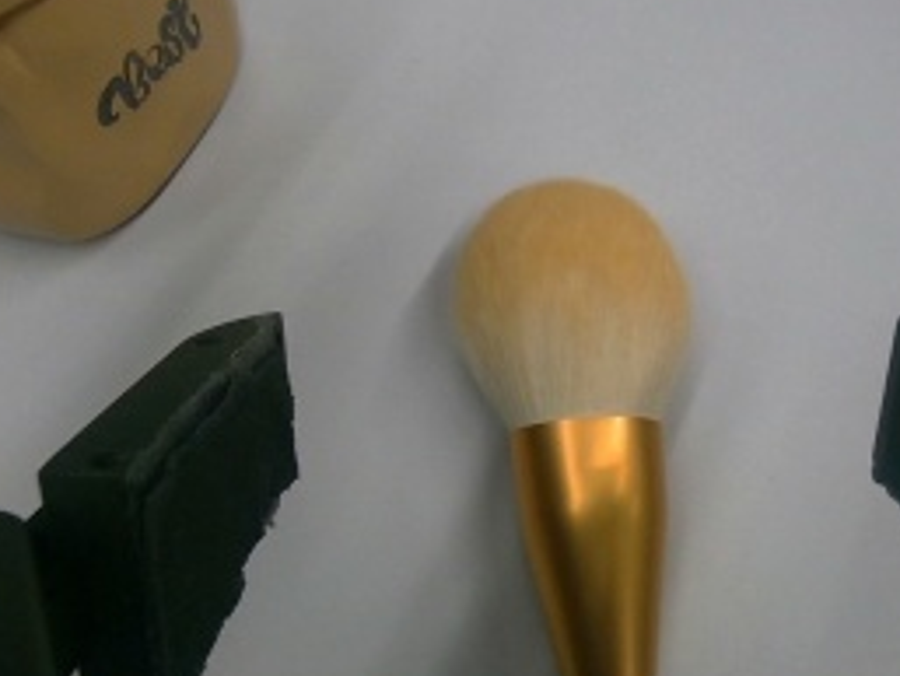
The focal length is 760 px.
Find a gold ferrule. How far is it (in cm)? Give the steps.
Position in the image: (586, 460)
Edge pixels: (530, 553), (660, 553)
Apparent size = 660 - 530 = 130 px
Real size ≈ 2.3 cm
Depth = focal length * real size / apparent size = 760 * 2.3 / 130 = 13.4 cm
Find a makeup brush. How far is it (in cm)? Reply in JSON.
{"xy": [572, 292], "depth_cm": 13.8}
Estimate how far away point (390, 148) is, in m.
0.189
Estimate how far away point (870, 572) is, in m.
0.154
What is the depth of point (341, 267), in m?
0.177
